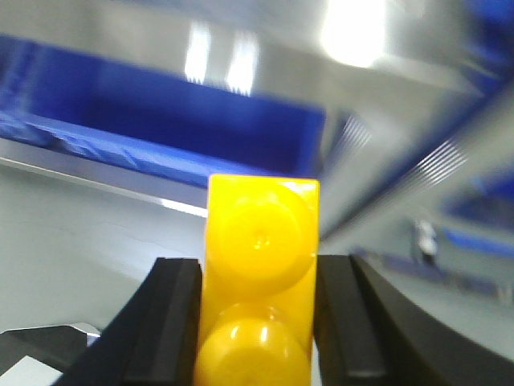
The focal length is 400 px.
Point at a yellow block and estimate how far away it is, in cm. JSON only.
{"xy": [261, 247], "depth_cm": 9.1}
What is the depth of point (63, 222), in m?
1.076
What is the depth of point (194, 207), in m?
0.723
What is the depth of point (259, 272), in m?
0.092
